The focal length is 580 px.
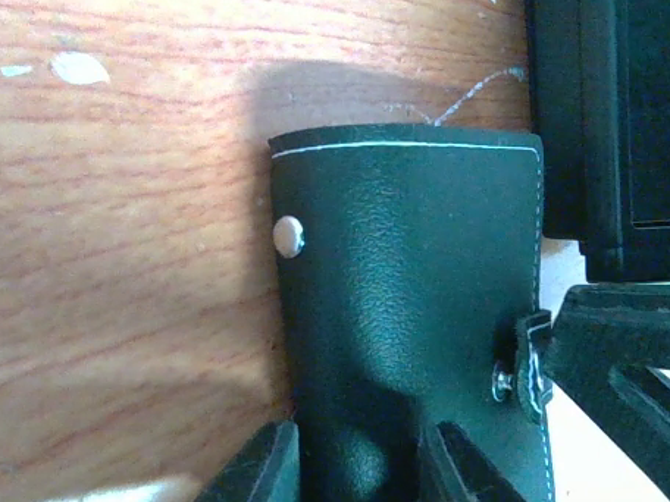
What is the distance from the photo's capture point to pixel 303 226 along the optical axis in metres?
0.086

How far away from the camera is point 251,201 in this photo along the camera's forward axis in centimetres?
8.4

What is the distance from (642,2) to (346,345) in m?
0.116

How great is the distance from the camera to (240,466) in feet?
0.250

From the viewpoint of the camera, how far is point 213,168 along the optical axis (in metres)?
0.078

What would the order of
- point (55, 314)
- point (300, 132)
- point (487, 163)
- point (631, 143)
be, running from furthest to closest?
point (631, 143)
point (487, 163)
point (300, 132)
point (55, 314)

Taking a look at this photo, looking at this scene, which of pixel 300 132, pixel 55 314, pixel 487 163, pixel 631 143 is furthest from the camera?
pixel 631 143

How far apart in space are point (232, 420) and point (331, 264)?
0.087ft

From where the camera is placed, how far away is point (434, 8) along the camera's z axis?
0.120 m

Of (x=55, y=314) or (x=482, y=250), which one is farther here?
(x=482, y=250)

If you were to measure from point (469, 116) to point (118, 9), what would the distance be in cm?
8.9

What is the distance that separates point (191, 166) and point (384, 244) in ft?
0.103

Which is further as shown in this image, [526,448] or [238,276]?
[526,448]

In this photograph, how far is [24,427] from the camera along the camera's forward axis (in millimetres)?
61

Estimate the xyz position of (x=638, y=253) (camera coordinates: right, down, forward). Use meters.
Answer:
(0.078, 0.001, 0.144)

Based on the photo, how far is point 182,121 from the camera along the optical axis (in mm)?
74

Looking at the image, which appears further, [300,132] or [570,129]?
[570,129]

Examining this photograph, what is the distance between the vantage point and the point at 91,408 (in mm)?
66

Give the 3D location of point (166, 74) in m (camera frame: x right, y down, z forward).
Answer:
(-0.021, -0.022, 0.072)

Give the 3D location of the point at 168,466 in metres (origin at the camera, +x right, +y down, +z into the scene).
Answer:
(-0.021, 0.028, 0.074)

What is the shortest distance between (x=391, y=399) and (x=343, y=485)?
0.049 ft

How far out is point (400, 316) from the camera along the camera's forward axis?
9.1cm

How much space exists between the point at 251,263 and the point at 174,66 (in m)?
0.029
